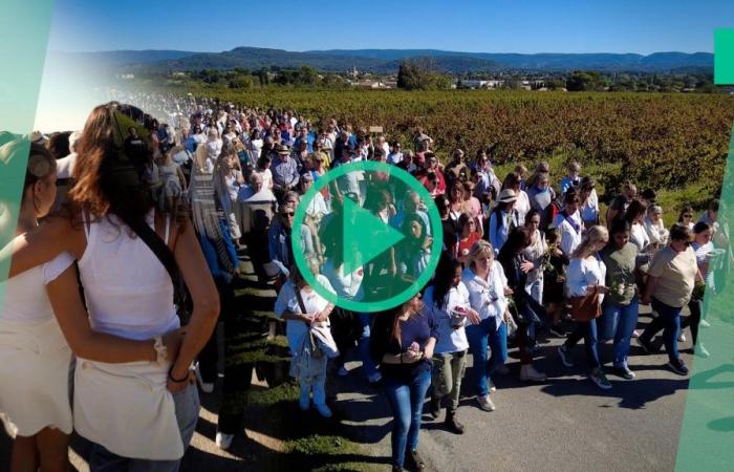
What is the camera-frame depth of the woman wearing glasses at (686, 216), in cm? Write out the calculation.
Edges: (689, 205), (689, 229)
True span across the view ≈ 27.1 cm
Span in pixels = 229 - 205 = 24 px
Focal length ≈ 530 px
Distance = focal length × true span / span in pixels = 530 × 27.1 / 24 = 598.5 cm
